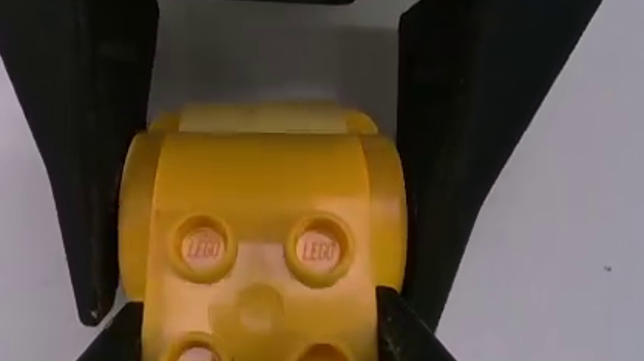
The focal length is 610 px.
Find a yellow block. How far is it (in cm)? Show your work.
Position in the image: (261, 236)
Endpoints: (127, 290), (374, 290)
Span in the image = 374 - 127 = 247 px
Physical span: about 3.8 cm
Depth = focal length * physical span / span in the image = 610 * 3.8 / 247 = 9.4 cm
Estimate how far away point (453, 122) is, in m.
0.10
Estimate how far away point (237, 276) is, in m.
0.08
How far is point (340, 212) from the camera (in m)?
0.09
